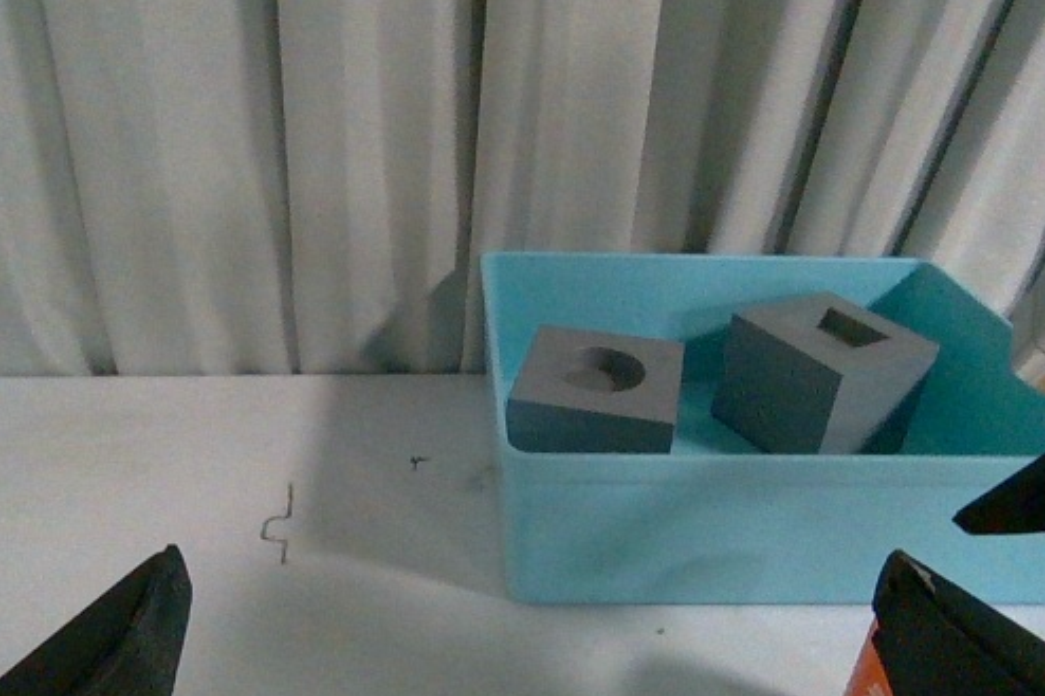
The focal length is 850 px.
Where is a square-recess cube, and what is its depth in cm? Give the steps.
Pixel: (826, 375)
Edge pixels: (727, 344), (910, 415)
Size in the image = √((910 - 727)² + (415 - 344)²) = 196 px
Actual size ≈ 12.1 cm
Depth = focal length × actual size / size in the image = 850 × 12.1 / 196 = 52.5 cm
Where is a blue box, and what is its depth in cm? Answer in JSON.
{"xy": [713, 519], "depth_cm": 40.1}
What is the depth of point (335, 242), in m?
0.567
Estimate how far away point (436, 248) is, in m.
0.578
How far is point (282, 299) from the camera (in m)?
0.603
